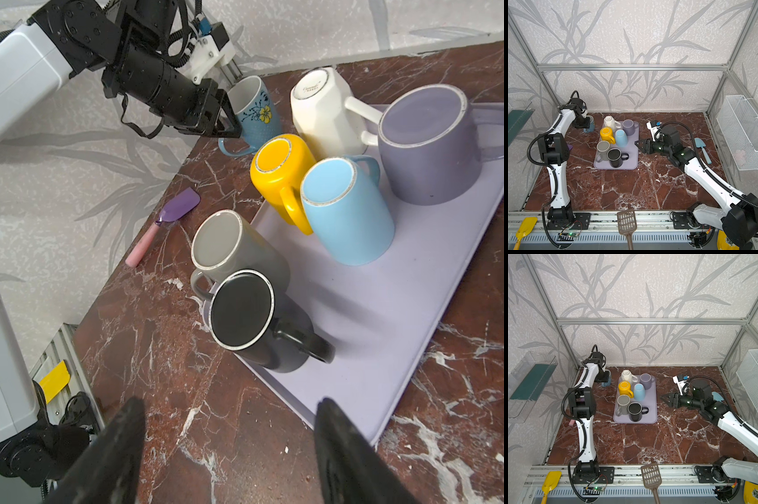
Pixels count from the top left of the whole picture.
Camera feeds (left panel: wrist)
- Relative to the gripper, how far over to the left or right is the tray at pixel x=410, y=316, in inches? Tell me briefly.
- 7.4 inches to the right.
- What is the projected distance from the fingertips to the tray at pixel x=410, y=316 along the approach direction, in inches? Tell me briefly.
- Approximately 6.7 inches.
